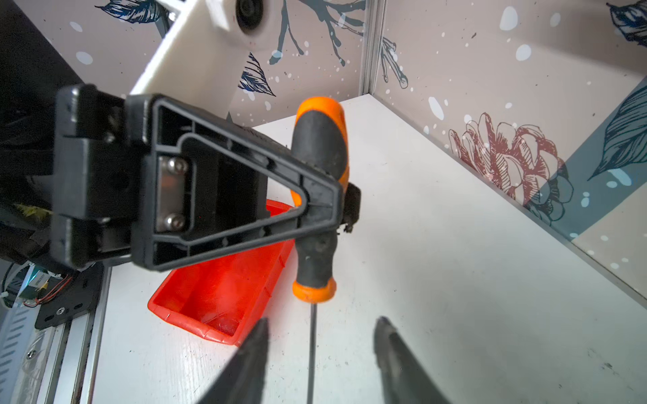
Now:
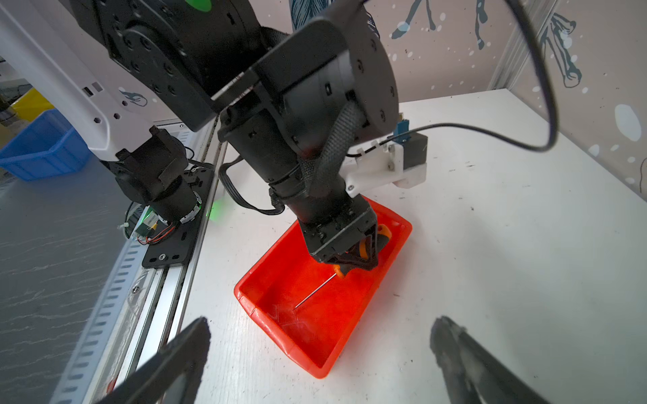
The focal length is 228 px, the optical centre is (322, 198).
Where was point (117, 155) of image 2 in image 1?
moved
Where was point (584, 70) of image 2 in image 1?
[408, 76]
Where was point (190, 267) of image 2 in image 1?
[98, 313]
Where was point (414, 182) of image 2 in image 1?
hidden
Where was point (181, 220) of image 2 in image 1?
[78, 269]
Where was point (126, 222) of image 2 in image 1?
[5, 292]
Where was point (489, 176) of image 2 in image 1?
[361, 162]
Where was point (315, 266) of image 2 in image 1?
[229, 269]
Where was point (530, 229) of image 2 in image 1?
[389, 193]
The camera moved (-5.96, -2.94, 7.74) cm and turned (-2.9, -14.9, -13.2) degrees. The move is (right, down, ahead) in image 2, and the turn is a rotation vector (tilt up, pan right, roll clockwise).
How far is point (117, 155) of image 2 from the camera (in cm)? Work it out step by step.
Match in image 1: it moved, so can't triangulate
Depth ~ 27.2 cm
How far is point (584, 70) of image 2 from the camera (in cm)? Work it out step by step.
Match in image 1: (408, 76)
Lens distortion: small, but non-square pixels can throw off triangulation
Depth ~ 44.8 cm
